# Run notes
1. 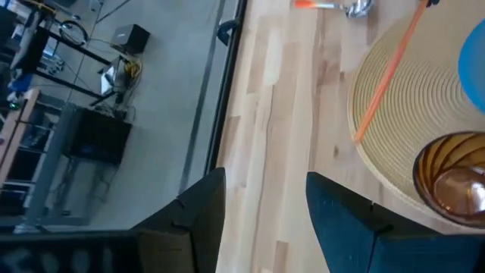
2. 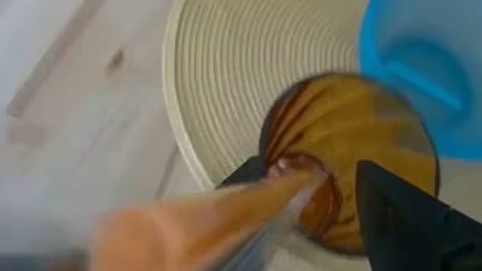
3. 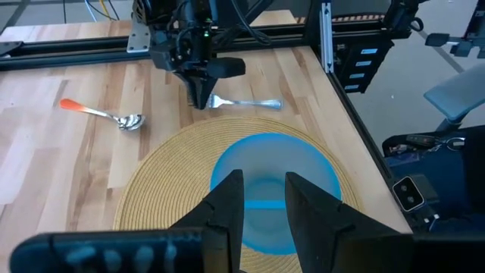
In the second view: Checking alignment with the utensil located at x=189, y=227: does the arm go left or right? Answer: left
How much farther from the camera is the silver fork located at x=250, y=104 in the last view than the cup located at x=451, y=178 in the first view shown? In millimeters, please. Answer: 188 mm
